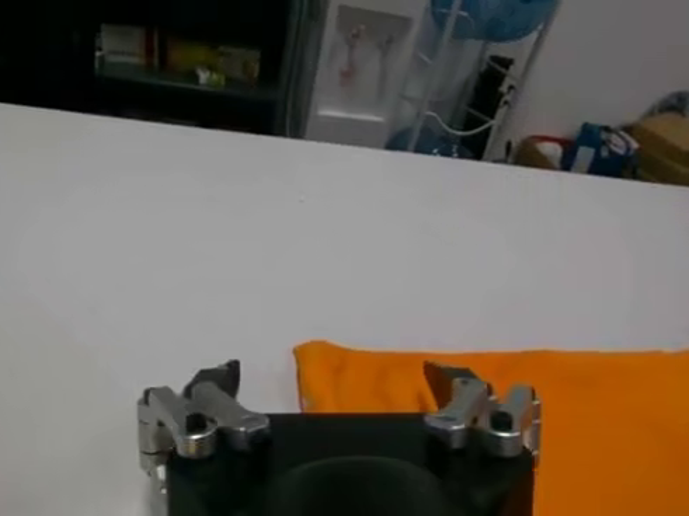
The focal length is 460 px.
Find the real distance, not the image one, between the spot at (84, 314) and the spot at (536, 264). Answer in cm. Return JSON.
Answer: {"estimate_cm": 32}
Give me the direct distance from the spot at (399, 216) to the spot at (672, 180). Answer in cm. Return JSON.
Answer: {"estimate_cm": 204}
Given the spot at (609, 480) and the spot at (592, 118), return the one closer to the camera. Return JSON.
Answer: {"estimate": "spot at (609, 480)"}
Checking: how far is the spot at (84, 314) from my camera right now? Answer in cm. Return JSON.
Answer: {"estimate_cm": 23}
